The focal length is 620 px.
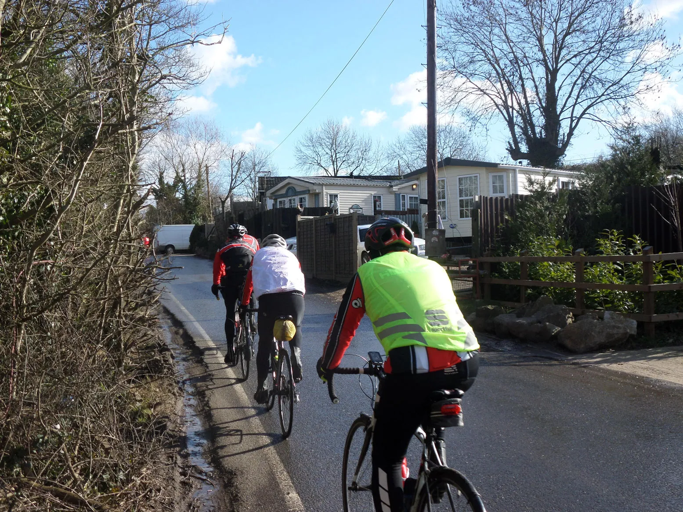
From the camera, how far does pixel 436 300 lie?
300 cm

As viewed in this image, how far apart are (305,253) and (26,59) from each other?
16644 mm

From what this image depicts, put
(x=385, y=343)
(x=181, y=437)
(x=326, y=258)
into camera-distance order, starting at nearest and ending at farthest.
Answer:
(x=385, y=343) < (x=181, y=437) < (x=326, y=258)

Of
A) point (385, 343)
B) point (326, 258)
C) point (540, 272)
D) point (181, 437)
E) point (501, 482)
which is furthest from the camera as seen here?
point (326, 258)

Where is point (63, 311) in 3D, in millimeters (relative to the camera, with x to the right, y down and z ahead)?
(-2122, 421, 4727)

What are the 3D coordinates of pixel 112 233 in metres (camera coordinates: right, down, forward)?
(-2.24, -0.22, 6.04)

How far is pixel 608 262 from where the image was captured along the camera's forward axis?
427 inches

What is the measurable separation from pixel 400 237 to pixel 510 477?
2.40 metres

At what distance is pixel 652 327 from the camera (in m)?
9.47

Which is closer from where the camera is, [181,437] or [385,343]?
[385,343]

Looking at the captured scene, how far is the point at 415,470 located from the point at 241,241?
4931 millimetres

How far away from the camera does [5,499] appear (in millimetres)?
3395

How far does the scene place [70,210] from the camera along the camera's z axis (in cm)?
545

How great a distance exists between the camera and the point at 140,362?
22.8 feet

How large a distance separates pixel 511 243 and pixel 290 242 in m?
13.1

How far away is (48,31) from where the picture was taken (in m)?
5.70

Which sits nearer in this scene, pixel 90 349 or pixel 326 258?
pixel 90 349

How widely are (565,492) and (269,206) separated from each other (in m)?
44.7

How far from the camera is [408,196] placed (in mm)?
37062

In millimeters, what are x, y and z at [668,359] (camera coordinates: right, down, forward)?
(4419, 1399, 8375)

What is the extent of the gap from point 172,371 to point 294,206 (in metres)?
30.2

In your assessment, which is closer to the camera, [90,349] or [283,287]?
[90,349]

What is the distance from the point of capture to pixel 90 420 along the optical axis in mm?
4133
